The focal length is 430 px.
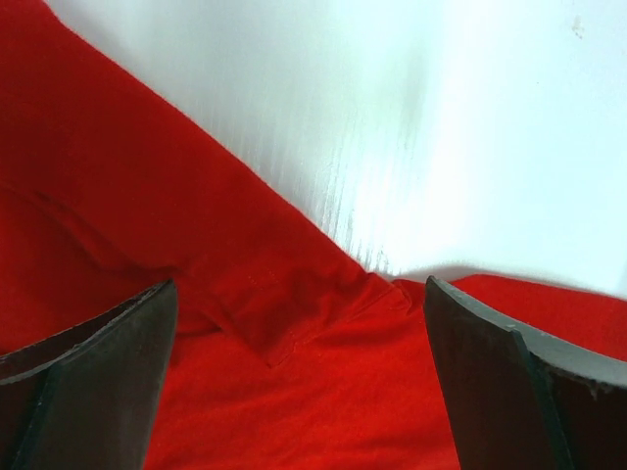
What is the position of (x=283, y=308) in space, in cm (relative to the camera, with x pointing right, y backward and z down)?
(-1.2, -17.2, 3.0)

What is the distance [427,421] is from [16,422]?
21.7 cm

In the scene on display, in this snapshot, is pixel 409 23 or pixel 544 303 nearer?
pixel 409 23

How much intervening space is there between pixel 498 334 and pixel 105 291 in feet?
0.397

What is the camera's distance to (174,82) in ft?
0.439

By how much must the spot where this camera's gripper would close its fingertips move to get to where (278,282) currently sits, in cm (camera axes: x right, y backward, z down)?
(-0.9, -1.8, 0.0)

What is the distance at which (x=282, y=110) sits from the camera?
151mm

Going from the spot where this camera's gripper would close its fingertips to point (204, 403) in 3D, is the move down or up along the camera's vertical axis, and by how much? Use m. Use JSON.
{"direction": "down", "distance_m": 0.050}

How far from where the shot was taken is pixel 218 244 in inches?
6.00

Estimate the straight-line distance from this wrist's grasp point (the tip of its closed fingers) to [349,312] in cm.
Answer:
4.5

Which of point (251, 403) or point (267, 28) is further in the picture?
point (251, 403)

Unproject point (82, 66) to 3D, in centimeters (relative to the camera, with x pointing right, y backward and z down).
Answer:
(-6.6, -11.9, -4.8)

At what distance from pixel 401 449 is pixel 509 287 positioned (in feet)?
0.352

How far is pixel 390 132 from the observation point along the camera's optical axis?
173 millimetres

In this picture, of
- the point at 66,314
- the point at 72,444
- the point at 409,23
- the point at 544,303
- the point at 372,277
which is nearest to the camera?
the point at 72,444

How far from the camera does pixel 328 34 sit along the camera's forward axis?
0.493 ft

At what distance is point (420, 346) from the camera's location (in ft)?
0.700

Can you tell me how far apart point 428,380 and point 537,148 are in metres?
0.131

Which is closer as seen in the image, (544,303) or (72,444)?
(72,444)

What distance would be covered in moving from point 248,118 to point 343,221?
5.7 centimetres

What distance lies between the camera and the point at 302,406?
19.3cm

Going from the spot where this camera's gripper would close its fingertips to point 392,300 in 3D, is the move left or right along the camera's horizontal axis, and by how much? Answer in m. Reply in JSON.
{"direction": "right", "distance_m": 0.040}

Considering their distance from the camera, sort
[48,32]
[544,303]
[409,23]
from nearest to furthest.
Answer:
[48,32] < [409,23] < [544,303]

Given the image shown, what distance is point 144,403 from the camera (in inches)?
4.50

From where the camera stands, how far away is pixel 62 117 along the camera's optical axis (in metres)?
0.121

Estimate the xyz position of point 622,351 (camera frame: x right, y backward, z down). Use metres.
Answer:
(0.225, -0.309, 0.085)

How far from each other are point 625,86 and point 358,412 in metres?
0.220
